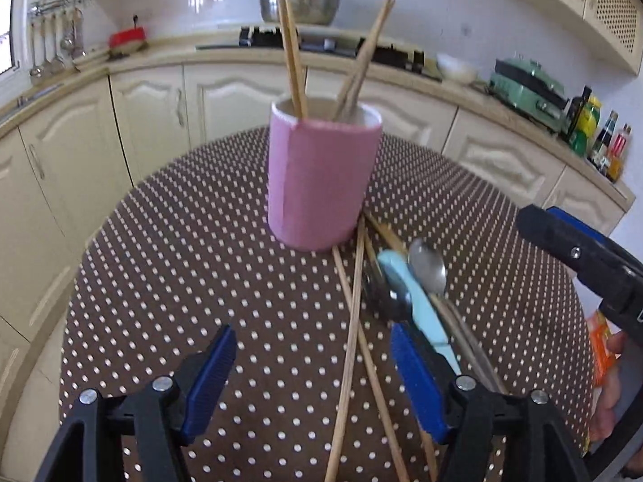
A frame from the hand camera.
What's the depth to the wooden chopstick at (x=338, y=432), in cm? ~13.5 centimeters.
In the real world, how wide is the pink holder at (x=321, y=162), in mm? ~77 millimeters.
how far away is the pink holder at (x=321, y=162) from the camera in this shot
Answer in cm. ~17.1 centimeters.
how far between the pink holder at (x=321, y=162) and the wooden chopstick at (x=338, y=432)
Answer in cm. ~16.5 centimeters.
